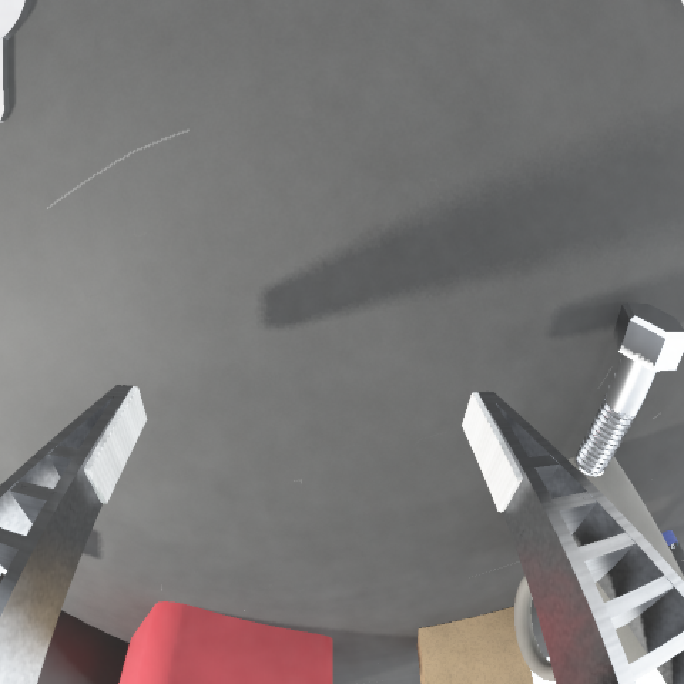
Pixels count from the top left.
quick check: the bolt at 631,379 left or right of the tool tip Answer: Looks like right.
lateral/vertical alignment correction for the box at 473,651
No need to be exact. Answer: Move the gripper 14 cm right and 26 cm down.
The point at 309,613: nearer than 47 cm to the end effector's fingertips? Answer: Yes.
